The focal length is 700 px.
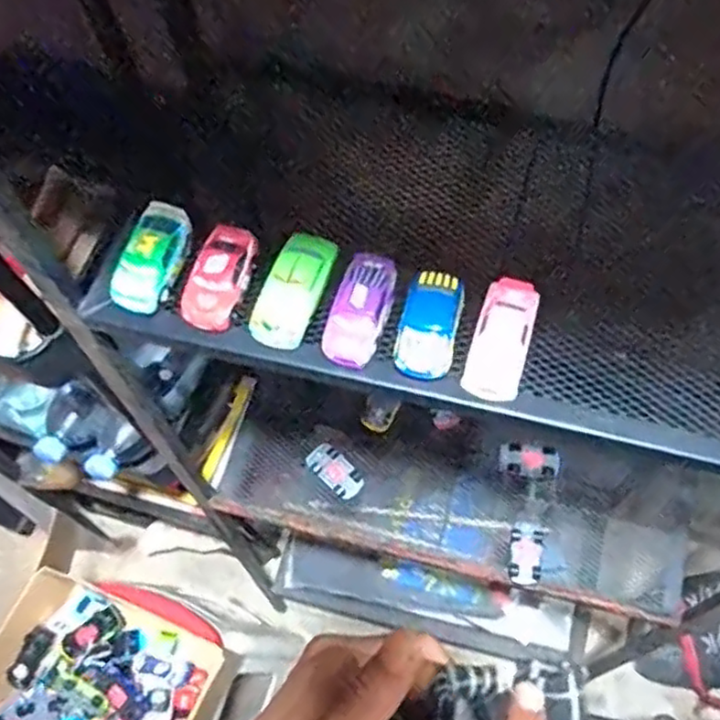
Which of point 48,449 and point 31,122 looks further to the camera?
point 48,449

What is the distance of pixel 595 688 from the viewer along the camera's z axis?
1.31 metres

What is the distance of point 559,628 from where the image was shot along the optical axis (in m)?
1.16

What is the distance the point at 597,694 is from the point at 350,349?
117.2 cm

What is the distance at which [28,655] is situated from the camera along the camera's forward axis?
0.91 m

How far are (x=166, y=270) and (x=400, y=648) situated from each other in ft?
1.10

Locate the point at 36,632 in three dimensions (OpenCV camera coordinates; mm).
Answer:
(-419, 357, 919)

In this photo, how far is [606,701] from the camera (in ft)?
4.18

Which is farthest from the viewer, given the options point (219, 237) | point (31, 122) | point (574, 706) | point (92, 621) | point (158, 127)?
point (92, 621)

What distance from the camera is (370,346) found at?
18.20 inches

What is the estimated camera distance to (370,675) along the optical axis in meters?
0.24

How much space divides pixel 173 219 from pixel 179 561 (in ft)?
3.64

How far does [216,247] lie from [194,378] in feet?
1.51

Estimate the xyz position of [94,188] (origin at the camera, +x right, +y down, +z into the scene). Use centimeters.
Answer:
(-22.8, -14.6, 65.5)

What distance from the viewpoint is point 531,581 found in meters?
0.75

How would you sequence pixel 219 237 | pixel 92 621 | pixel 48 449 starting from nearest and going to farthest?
pixel 219 237 < pixel 48 449 < pixel 92 621

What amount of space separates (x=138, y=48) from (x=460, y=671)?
0.54 m

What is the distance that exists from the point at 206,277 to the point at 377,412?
1.341 feet

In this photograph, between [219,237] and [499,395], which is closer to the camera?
[499,395]

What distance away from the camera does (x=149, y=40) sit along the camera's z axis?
1.976ft

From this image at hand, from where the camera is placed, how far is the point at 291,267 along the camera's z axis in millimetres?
479

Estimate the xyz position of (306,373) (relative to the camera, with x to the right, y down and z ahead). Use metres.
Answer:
(-0.036, 0.011, 0.487)

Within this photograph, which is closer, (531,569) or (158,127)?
(158,127)
